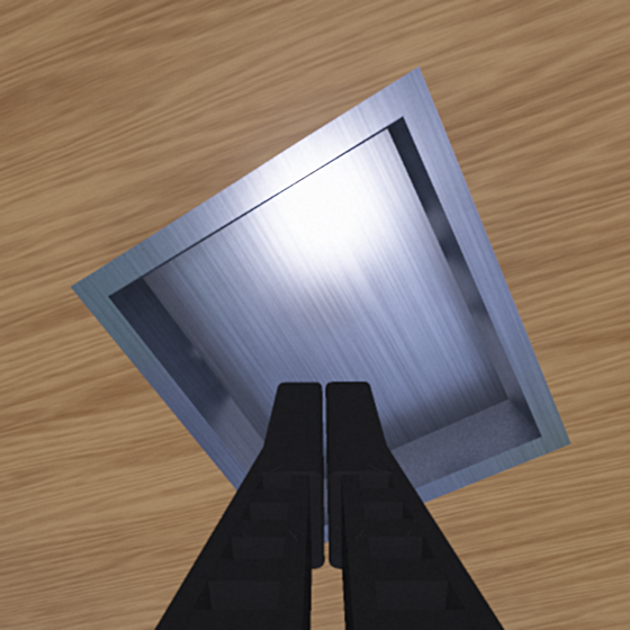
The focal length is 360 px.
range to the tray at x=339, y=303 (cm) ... 13.1
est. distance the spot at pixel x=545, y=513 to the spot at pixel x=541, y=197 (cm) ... 14.2
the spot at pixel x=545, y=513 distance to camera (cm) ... 16.8
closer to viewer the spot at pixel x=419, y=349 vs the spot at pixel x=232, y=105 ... spot at pixel x=232, y=105
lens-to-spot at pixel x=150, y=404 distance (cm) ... 15.0
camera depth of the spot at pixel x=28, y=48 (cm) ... 10.8
